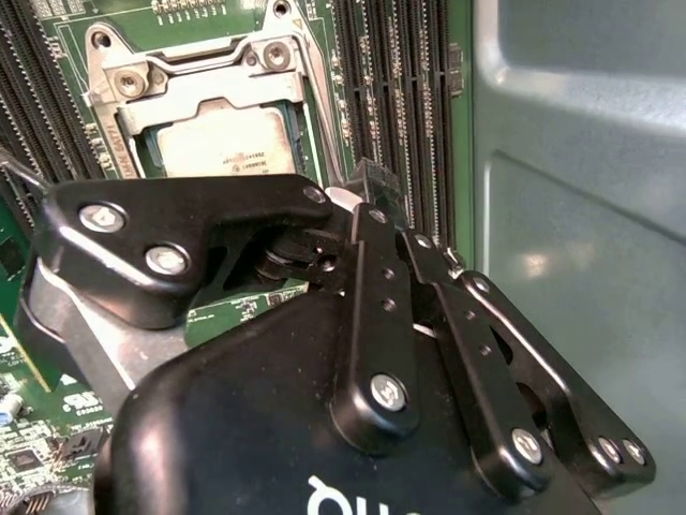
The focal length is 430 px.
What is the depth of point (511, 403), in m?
0.080
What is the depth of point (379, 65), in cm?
14.6
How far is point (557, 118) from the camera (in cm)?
11.7
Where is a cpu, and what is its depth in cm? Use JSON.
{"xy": [220, 140], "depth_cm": 14.4}
